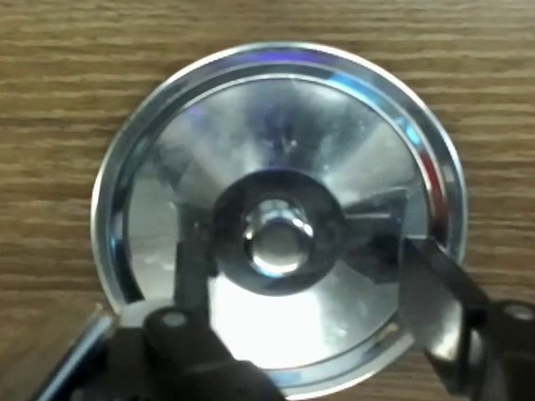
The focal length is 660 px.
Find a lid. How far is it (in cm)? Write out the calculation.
Position in the image: (283, 148)
Edges: (122, 127), (396, 261)
Apparent size = sqrt((396 - 122)^2 + (261 - 127)^2) = 305 px
True size ≈ 8.1 cm
Distance = focal length * true size / apparent size = 660 * 8.1 / 305 = 17.5 cm
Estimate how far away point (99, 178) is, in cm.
18.1
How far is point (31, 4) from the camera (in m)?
0.178
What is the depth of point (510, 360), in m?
0.108
